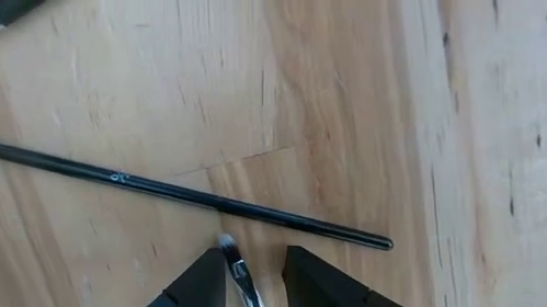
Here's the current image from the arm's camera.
left or right of the jaws: the long black brush near (162,191)
Left
The thin silver-ferruled brush near (251,302) is the target. How far do I shift sideways and vertically to align?
Left by 0.3 centimeters, down by 1.3 centimeters
Need depth of the thin silver-ferruled brush near (251,302) from the camera.
Around 11.0 centimeters
